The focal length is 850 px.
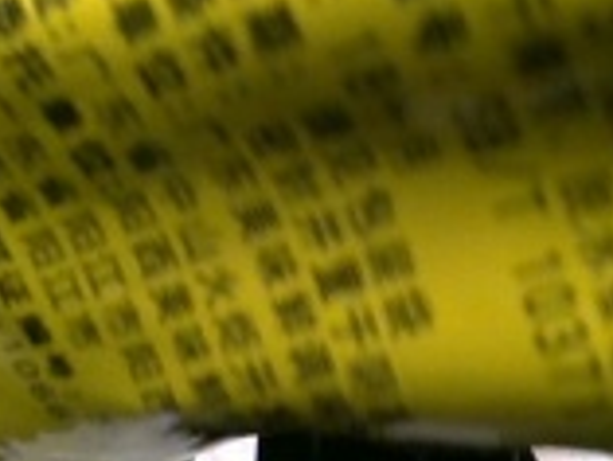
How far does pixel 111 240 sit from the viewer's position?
0.068 metres

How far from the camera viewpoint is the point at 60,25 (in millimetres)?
62

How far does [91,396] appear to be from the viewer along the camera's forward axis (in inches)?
2.87

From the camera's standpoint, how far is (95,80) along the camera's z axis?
63 millimetres

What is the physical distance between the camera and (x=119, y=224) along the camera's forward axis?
0.067m

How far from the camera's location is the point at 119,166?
65mm

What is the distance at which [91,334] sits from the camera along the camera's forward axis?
7.1 cm
